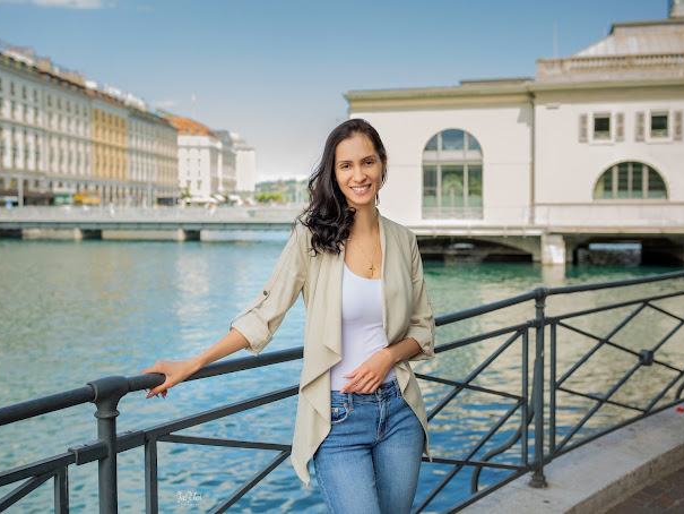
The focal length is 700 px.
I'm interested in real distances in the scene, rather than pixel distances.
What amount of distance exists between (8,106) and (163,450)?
75.1 metres

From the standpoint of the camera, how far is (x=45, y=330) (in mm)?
15999

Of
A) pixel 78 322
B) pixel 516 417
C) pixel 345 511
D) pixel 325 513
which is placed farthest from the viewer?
pixel 78 322

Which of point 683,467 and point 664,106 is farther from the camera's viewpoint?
point 664,106

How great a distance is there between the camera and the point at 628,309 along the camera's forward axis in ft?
57.8

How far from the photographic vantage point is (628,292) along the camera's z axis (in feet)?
69.1

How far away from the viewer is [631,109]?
31.9 metres

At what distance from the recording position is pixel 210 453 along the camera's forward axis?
8219mm

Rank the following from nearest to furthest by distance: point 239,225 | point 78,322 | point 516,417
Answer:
point 516,417, point 78,322, point 239,225

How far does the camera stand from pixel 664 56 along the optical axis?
32.2 m

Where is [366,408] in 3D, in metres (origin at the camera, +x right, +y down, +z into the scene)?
(0.08, 0.46, 2.13)

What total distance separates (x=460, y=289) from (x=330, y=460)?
67.2ft

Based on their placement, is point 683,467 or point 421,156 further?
point 421,156

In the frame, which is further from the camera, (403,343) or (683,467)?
(683,467)

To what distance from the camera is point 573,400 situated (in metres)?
9.71

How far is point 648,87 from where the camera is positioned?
104 ft

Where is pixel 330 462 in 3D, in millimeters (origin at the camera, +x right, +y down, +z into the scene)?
(-34, 610, 2090)

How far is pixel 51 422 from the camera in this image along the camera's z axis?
30.7 ft

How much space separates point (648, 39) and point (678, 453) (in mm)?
36744

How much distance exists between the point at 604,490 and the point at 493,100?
31.5 m

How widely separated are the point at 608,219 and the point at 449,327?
55.0ft

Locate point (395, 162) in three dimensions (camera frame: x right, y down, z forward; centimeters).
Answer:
(259, -460, 3429)

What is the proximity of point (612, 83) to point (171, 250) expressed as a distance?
24889mm
